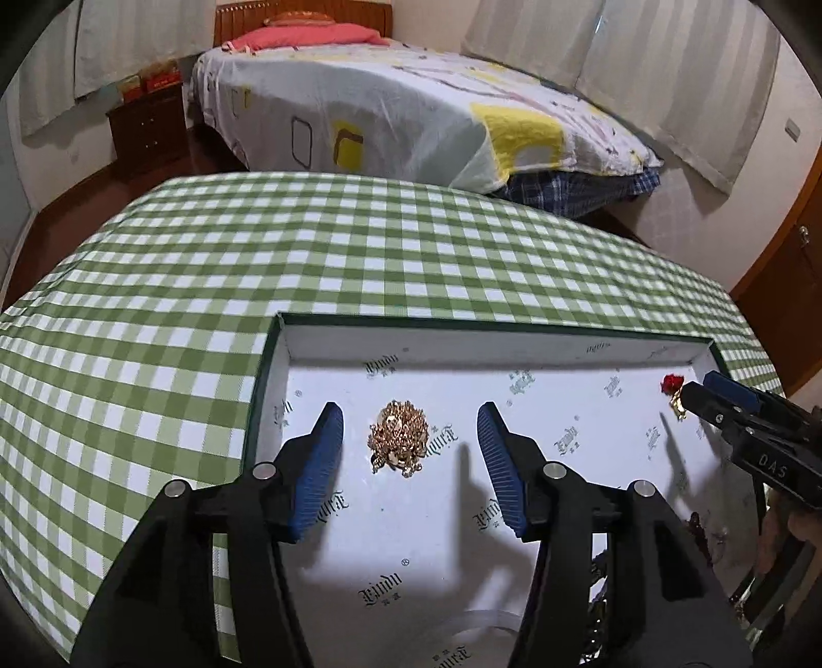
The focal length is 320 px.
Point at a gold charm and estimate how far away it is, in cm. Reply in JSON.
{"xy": [398, 439], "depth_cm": 13.4}
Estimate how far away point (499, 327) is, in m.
0.149
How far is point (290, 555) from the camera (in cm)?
9.8
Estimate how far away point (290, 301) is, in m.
0.188
